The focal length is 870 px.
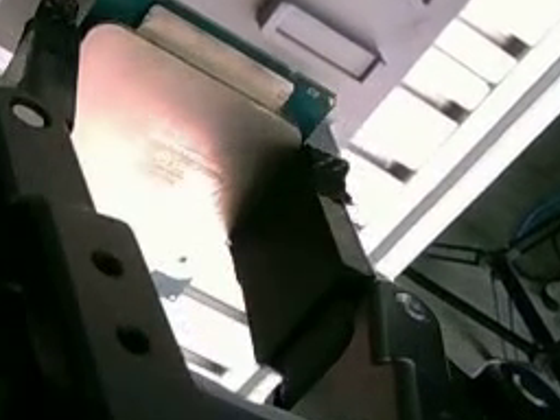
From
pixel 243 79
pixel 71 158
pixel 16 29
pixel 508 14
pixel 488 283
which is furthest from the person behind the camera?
pixel 488 283

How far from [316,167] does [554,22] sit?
305 mm

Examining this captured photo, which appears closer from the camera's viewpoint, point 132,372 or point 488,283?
point 132,372

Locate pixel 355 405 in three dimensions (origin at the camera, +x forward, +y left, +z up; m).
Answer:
(0.108, -0.009, -0.023)

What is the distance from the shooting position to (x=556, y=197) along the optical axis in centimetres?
154.1

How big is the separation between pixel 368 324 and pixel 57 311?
5.2 centimetres

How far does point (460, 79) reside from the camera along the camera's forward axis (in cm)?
43.1

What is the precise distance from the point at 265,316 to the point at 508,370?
0.040 meters

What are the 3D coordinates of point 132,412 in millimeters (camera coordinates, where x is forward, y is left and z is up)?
(70, 12, -16)

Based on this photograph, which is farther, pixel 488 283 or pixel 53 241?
pixel 488 283

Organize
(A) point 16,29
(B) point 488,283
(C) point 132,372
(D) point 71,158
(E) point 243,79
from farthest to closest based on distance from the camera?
1. (B) point 488,283
2. (A) point 16,29
3. (E) point 243,79
4. (D) point 71,158
5. (C) point 132,372

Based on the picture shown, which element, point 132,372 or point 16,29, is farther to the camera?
point 16,29

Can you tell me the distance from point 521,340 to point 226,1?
988mm

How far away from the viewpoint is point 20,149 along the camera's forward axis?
0.098m

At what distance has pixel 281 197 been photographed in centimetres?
15.6

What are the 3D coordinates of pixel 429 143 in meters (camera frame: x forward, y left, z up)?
(0.449, -0.072, 0.033)

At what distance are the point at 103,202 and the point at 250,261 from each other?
0.092 ft

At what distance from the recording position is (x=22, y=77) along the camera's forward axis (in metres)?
0.120

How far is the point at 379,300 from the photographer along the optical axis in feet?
0.397

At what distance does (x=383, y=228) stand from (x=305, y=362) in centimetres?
34.7

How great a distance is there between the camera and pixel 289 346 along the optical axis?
13.7 centimetres

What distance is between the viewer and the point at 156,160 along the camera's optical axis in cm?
15.3

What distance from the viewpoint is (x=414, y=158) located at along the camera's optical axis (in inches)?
17.81
